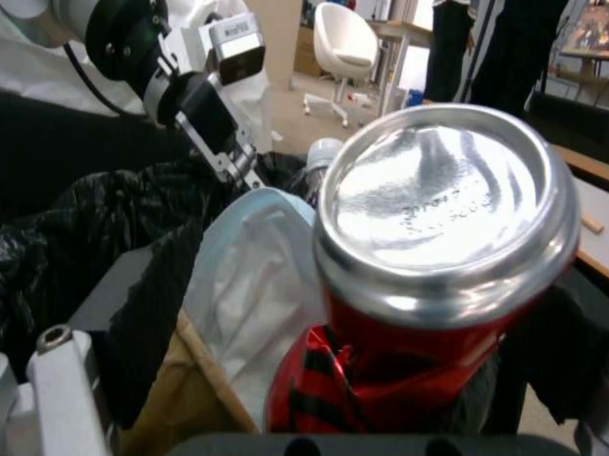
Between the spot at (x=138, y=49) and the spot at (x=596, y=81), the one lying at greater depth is the spot at (x=596, y=81).
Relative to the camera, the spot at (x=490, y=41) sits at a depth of 2284 mm.
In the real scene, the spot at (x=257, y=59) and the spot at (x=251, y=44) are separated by 13 mm, point to point.
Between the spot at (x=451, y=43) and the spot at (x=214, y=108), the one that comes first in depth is the spot at (x=214, y=108).
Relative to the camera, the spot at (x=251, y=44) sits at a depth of 269 mm.
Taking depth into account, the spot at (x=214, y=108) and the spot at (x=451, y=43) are 2595 mm apart.
